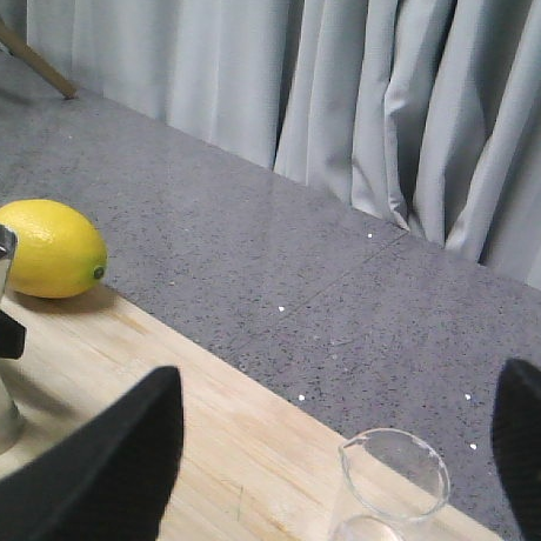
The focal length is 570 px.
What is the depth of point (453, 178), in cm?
61.0
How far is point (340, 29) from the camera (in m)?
0.614
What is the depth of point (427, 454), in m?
0.271
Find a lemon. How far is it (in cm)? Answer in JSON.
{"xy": [62, 255], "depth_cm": 37.5}
